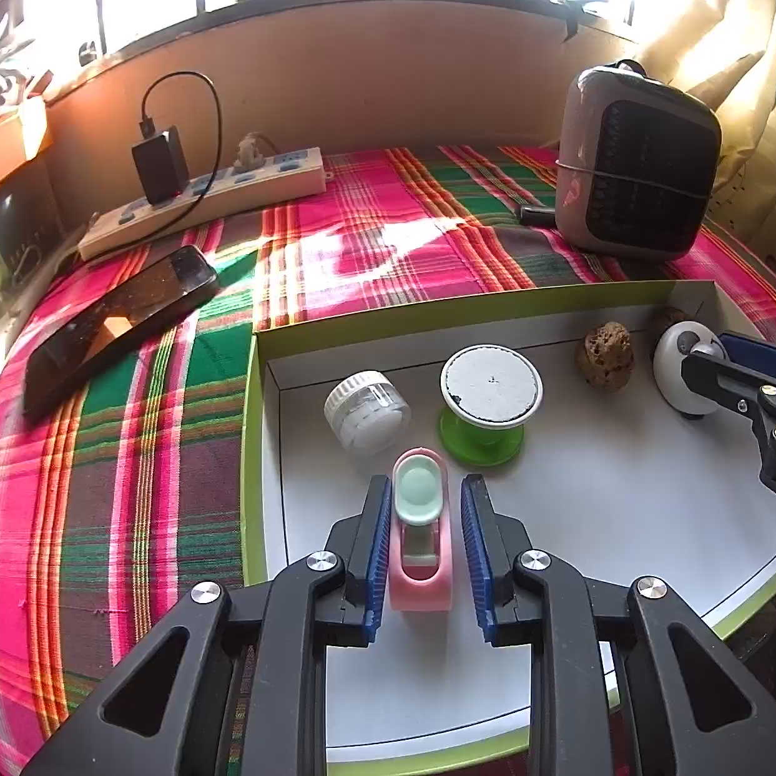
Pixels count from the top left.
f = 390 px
Farther one, the tray at x=276, y=364 or the pink toy at x=421, y=580?
A. the tray
B. the pink toy
A
0.04 m of clearance, enough for the pink toy at x=421, y=580?
A. Yes
B. No
A
Give me the direct distance from the tray at x=276, y=364 to the pink toy at x=421, y=580.
A. 0.142 m
B. 0.206 m
C. 0.098 m
D. 0.298 m
C
